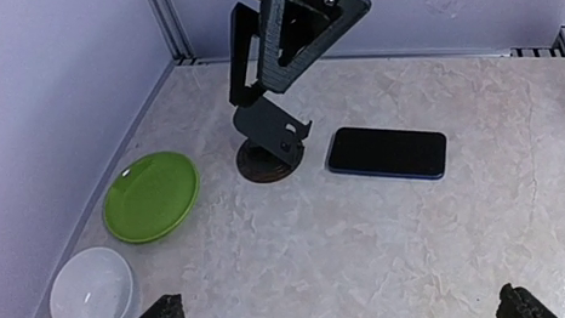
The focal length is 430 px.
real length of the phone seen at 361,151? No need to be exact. 15 centimetres
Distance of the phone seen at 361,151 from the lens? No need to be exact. 55 centimetres
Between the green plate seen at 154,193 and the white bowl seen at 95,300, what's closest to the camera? The white bowl
